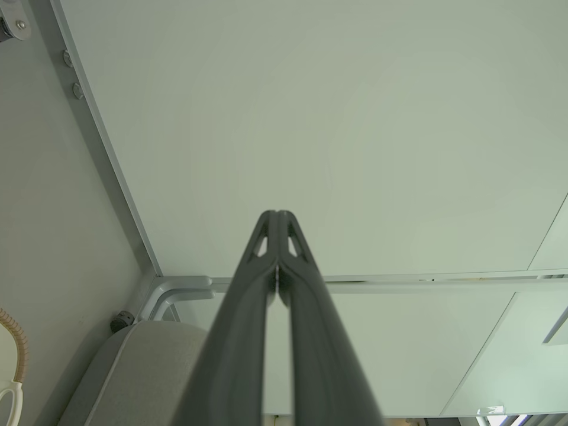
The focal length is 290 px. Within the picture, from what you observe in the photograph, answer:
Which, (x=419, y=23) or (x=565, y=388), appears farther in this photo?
(x=565, y=388)

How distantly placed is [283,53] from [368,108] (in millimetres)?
220

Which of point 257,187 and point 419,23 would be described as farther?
point 257,187

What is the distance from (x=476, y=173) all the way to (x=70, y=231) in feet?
3.272

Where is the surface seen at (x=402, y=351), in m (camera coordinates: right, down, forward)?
(0.455, 0.533, 1.095)

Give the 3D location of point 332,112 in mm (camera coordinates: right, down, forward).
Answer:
(109, -228, 668)

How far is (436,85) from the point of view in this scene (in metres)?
0.624

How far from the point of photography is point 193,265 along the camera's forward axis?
36.55 inches

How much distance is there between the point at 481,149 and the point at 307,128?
410 millimetres

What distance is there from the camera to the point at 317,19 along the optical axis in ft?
1.888

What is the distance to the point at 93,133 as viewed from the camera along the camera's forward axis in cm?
76.6

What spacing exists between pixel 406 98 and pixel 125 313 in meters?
0.947

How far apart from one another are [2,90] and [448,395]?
6.019ft

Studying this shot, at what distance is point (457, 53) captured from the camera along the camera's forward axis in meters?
0.589

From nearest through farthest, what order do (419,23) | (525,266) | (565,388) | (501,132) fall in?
(419,23) < (501,132) < (525,266) < (565,388)

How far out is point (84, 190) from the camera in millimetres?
719

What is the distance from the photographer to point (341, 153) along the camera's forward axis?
721 millimetres

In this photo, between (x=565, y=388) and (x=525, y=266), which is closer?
(x=525, y=266)

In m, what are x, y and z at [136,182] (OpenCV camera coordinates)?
(-0.402, -0.084, 0.769)

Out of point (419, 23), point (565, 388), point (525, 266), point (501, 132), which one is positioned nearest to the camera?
point (419, 23)

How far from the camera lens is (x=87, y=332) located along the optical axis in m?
0.677

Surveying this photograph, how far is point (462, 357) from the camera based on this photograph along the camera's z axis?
3.644 feet

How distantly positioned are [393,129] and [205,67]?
44.2 cm
